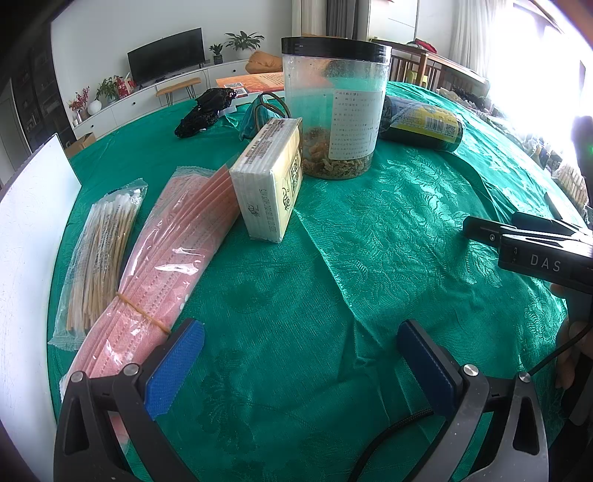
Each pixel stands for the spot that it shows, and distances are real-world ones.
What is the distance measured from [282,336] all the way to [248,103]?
0.36 meters

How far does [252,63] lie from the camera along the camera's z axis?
1450 mm

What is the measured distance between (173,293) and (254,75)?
479 mm

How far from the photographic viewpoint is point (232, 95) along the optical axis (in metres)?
0.28

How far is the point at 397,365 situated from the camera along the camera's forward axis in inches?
3.87

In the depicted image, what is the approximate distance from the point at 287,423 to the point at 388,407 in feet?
0.16

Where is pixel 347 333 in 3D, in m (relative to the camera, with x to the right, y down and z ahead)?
(0.024, 0.040, 0.110)

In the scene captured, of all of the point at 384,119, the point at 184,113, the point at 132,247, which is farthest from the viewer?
the point at 184,113

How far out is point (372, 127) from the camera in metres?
0.15

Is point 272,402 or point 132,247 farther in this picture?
point 132,247

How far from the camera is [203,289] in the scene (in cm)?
12.3

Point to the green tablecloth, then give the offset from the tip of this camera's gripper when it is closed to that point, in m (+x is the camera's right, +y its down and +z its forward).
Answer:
(371,230), offset (0.049, -0.051, 0.019)

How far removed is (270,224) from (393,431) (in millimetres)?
129

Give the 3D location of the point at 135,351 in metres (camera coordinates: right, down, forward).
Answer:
(-0.076, 0.045, 0.078)

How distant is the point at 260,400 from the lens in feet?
0.29

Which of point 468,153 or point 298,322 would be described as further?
point 468,153

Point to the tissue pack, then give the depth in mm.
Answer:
(271, 178), 103 mm

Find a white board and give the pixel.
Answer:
(26, 260)

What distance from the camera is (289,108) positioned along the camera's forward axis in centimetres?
15.3

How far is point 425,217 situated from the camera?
0.520ft

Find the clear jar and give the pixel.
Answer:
(335, 108)
